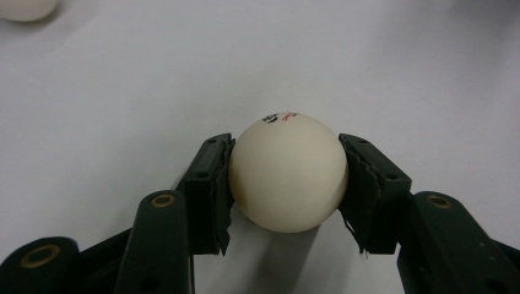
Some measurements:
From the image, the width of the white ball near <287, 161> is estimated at 0.033 meters.
